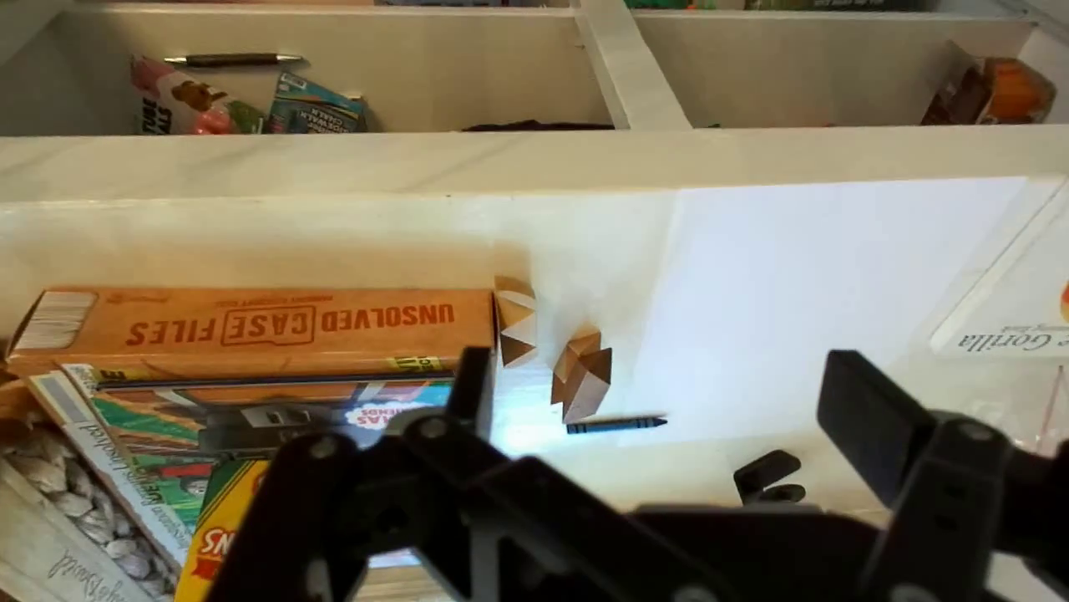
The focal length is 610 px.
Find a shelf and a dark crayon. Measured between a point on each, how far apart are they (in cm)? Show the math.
Shelf: pixel (451, 76), depth ≈ 69.2 cm
Dark crayon: pixel (617, 425), depth ≈ 51.5 cm
Offset across the image ≈ 39.5 cm
Depth offset = 69.2 - 51.5 = 17.7 cm
Distance = √(offset across the image² + depth offset²) = √(39.5² + 17.7²) = 43.3 cm
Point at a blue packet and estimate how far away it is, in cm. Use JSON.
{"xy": [313, 104], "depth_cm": 66.6}
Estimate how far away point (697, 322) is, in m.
0.432
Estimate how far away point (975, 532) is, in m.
0.082
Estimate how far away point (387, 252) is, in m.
0.355
